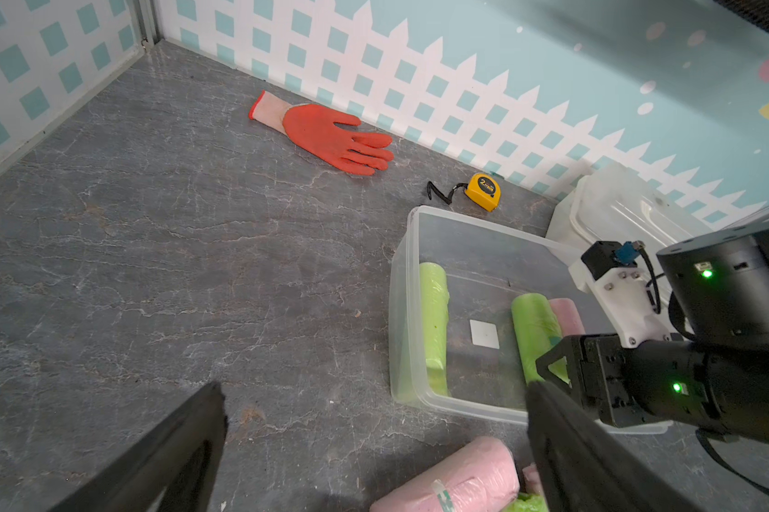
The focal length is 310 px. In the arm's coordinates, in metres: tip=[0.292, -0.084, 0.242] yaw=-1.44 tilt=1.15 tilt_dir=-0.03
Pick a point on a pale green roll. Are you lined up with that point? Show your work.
Pale green roll: at (537, 327)
Where the gripper would land if it went straight down: (284, 452)
Gap right in the picture ≈ 0.282 m
Gap up in the picture ≈ 0.122 m
Picture right, in the arm's axes = (cos(yaw), sin(yaw)) = (cos(-1.44), sin(-1.44)) = (0.130, -0.991)
Picture up, in the arm's axes = (-sin(yaw), cos(yaw)) = (0.991, 0.130)
Move = gap right × picture right + gap up × picture up = 0.282 × (0.130, -0.991) + 0.122 × (0.991, 0.130) = (0.158, -0.264) m
Target = tip + move = (0.292, -0.084) + (0.158, -0.264) = (0.450, -0.348) m
Length of the move = √(0.158² + (-0.264)²) = 0.308 m
Lined up (within 0.02 m)? 0.308 ≥ 0.02, so no
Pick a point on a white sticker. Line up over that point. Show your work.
White sticker: at (485, 337)
Where the gripper would land if it went straight down: (284, 452)
Gap right in the picture ≈ 0.235 m
Gap up in the picture ≈ 0.120 m
Picture right, in the arm's axes = (cos(yaw), sin(yaw)) = (cos(-1.44), sin(-1.44)) = (0.130, -0.991)
Picture up, in the arm's axes = (-sin(yaw), cos(yaw)) = (0.991, 0.130)
Move = gap right × picture right + gap up × picture up = 0.235 × (0.130, -0.991) + 0.120 × (0.991, 0.130) = (0.149, -0.217) m
Target = tip + move = (0.292, -0.084) + (0.149, -0.217) = (0.441, -0.301) m
Length of the move = √(0.149² + (-0.217)²) = 0.263 m
Lined up already (within 0.02 m)? 0.263 ≥ 0.02, so no
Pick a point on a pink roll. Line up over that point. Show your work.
Pink roll: at (476, 474)
Where the gripper would land if it went straight down: (284, 452)
Gap right in the picture ≈ 0.163 m
Gap up in the picture ≈ -0.014 m
Picture right, in the arm's axes = (cos(yaw), sin(yaw)) = (cos(-1.44), sin(-1.44)) = (0.130, -0.991)
Picture up, in the arm's axes = (-sin(yaw), cos(yaw)) = (0.991, 0.130)
Move = gap right × picture right + gap up × picture up = 0.163 × (0.130, -0.991) + (-0.014) × (0.991, 0.130) = (0.007, -0.163) m
Target = tip + move = (0.292, -0.084) + (0.007, -0.163) = (0.299, -0.247) m
Length of the move = √(0.007² + (-0.163)²) = 0.163 m
Lined up already (within 0.02 m)? 0.163 ≥ 0.02, so no
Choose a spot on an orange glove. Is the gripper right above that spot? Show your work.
Orange glove: at (354, 150)
Where the gripper would land if it went straight down: (284, 452)
Gap right in the picture ≈ 0.044 m
Gap up in the picture ≈ 0.371 m
Picture right, in the arm's axes = (cos(yaw), sin(yaw)) = (cos(-1.44), sin(-1.44)) = (0.130, -0.991)
Picture up, in the arm's axes = (-sin(yaw), cos(yaw)) = (0.991, 0.130)
Move = gap right × picture right + gap up × picture up = 0.044 × (0.130, -0.991) + 0.371 × (0.991, 0.130) = (0.373, 0.005) m
Target = tip + move = (0.292, -0.084) + (0.373, 0.005) = (0.665, -0.079) m
Length of the move = √(0.373² + 0.005²) = 0.373 m
Lined up (within 0.02 m)? 0.373 ≥ 0.02, so no
